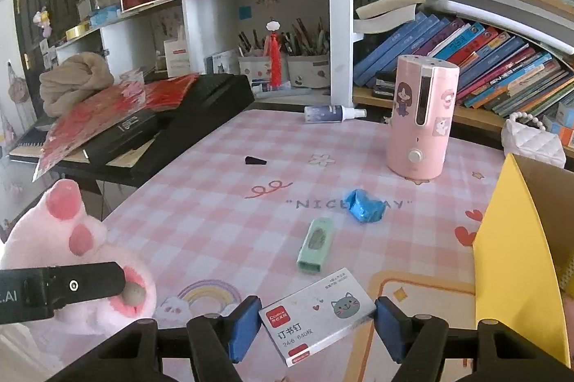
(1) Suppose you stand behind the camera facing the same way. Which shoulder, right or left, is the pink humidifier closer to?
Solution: Right
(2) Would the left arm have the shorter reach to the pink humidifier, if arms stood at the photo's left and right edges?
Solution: No
